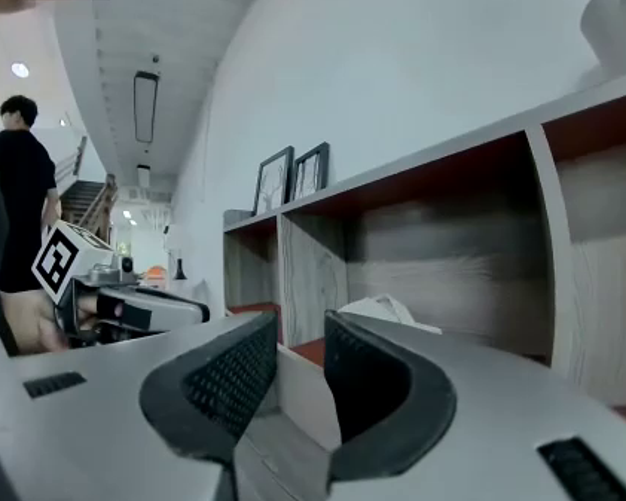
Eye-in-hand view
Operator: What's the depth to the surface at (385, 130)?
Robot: The camera is 32.1 cm from the surface at (385, 130).
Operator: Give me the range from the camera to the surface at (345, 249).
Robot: Roughly 41.1 cm.
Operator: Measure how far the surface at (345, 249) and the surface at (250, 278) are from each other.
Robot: Around 31.8 cm, point to point.
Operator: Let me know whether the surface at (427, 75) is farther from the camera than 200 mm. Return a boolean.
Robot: True
